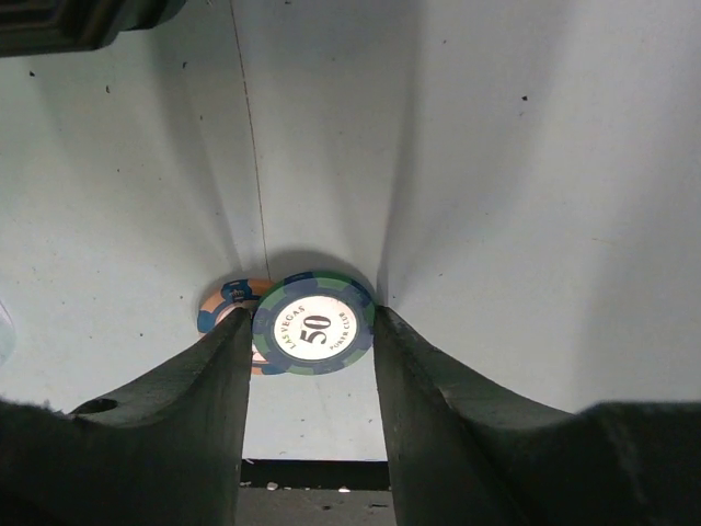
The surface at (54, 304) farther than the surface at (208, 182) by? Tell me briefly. Just about 26 mm.
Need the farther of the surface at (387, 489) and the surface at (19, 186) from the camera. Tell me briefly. The surface at (387, 489) is more distant.
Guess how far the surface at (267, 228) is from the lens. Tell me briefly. Roughly 134 mm from the viewpoint.
